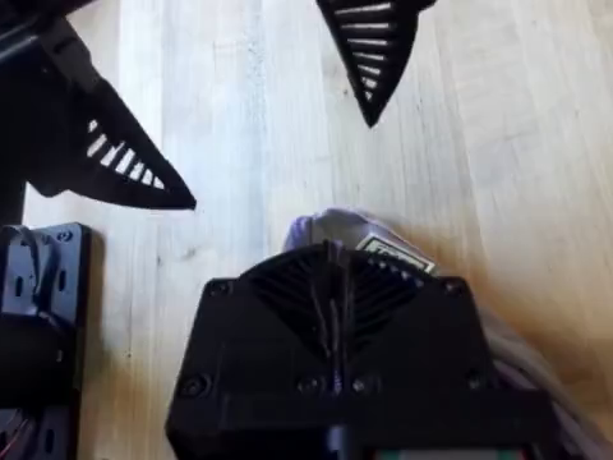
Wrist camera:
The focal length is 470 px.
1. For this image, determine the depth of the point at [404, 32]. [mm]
Approx. 183 mm.
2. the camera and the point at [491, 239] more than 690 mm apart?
No.
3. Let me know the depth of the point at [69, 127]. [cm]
Approx. 18.2 cm.
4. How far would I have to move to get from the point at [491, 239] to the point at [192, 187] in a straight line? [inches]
Approx. 8.5 in.
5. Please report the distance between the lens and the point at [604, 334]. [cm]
Approx. 24.9 cm.
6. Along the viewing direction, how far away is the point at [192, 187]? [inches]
Approx. 14.1 in.
